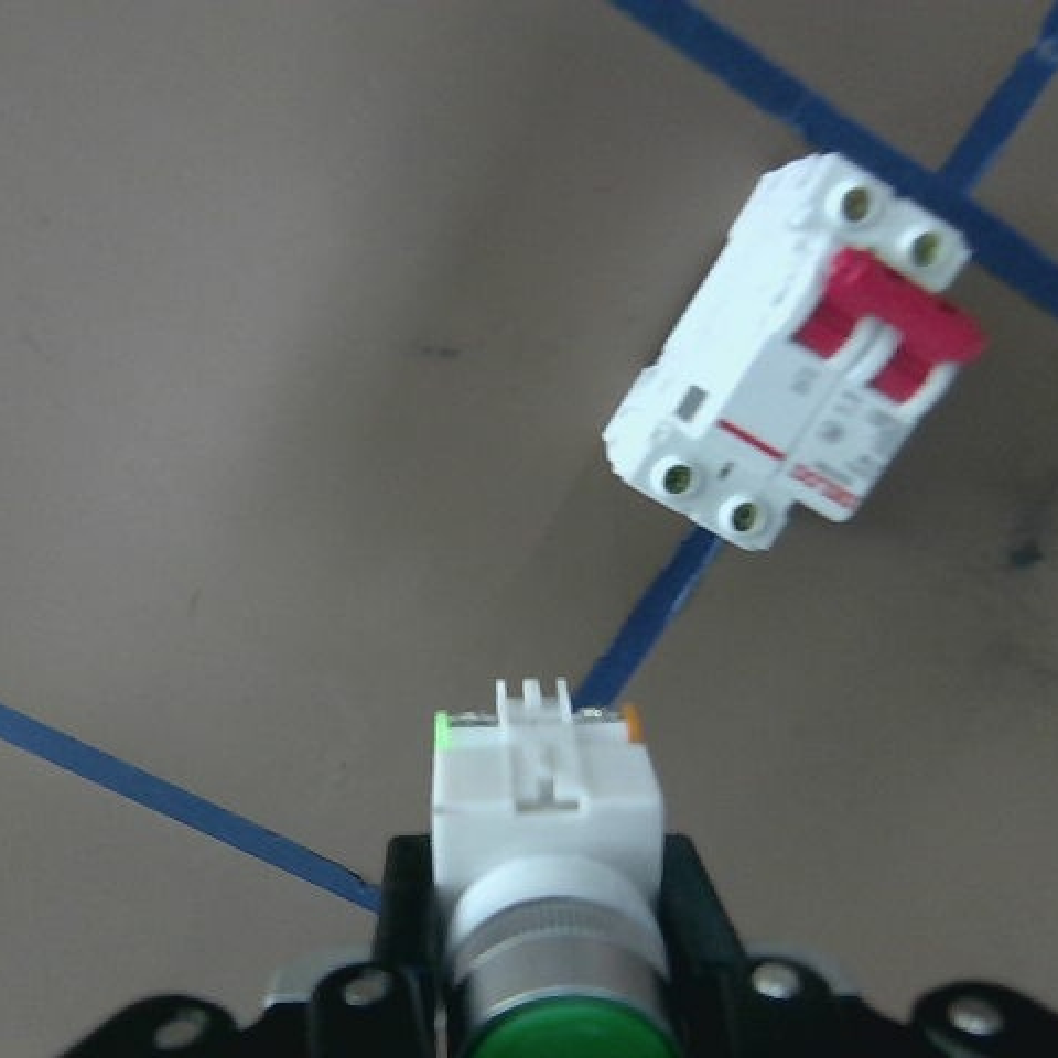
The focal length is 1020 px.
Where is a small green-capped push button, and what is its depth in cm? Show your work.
Position in the image: (567, 1026)
Endpoints: (490, 1027), (655, 1027)
Size in pixels = 655 − 490 = 165 px
Physical size ≈ 1.8 cm
Distance from the camera = focal length × physical size / size in pixels = 1020 × 1.8 / 165 = 11.1 cm
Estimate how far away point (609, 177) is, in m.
0.237
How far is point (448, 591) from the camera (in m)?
0.267
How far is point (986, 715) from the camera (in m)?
0.284
